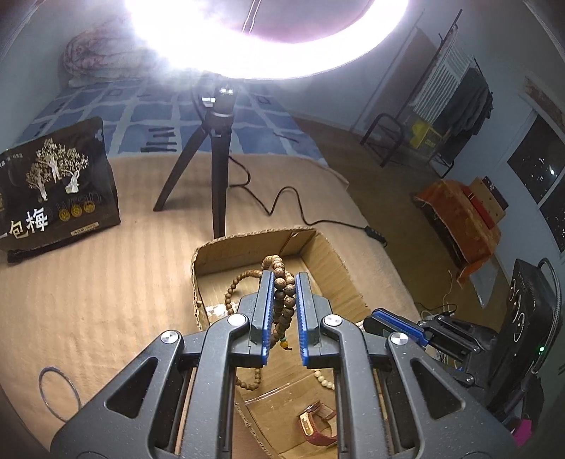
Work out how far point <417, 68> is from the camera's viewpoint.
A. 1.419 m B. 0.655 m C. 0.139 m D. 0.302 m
A
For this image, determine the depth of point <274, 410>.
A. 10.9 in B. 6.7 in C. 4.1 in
B
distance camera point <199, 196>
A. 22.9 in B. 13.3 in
B
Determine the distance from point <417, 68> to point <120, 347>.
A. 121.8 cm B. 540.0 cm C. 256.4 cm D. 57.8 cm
C
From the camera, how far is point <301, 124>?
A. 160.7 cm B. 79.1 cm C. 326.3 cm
A
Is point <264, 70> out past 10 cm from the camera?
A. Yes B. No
A
